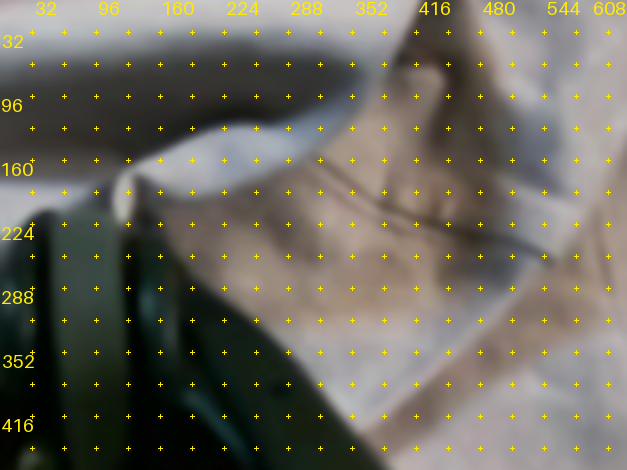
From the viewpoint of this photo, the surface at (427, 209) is 13 centimetres away.
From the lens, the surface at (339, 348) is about 12 centimetres away.
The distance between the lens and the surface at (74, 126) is 12 centimetres.
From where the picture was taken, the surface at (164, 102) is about 12 centimetres away.
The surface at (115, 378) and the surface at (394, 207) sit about 6 centimetres from each other.
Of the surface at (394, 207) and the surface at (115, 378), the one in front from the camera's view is the surface at (115, 378).
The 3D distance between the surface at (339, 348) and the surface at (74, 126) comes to 5 centimetres.
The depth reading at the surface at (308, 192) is 12 centimetres.
